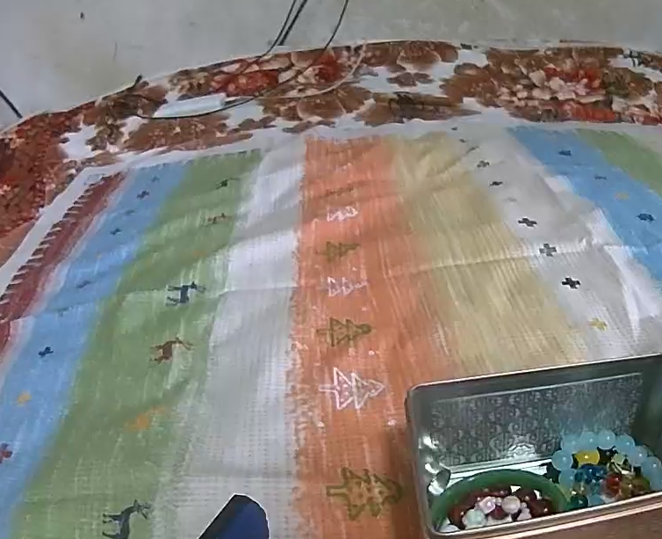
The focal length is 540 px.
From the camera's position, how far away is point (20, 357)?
1.421ft

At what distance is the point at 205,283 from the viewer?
48.7 centimetres

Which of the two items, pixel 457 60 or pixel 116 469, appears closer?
pixel 116 469

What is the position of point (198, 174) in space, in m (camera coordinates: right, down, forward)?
(-0.192, -0.136, 0.750)

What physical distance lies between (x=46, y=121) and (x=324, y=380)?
1024mm

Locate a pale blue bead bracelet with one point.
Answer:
(615, 444)

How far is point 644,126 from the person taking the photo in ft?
2.735

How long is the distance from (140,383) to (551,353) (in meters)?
0.299

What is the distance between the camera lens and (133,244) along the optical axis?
1.925 ft

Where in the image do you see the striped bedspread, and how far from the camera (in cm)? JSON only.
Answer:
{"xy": [212, 389], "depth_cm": 35.8}

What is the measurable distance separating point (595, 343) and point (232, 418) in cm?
25.9

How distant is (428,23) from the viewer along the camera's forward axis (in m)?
1.098

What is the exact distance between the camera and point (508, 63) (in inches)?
40.43

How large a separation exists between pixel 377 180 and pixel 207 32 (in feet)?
2.298

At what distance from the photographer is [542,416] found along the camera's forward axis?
25.4 cm

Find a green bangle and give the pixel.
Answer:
(466,487)

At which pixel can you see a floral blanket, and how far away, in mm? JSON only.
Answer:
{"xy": [475, 76], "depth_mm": 993}

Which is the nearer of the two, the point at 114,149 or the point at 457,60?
the point at 114,149

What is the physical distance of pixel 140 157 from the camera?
871 mm

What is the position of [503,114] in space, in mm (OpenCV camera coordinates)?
(279, -270, 864)
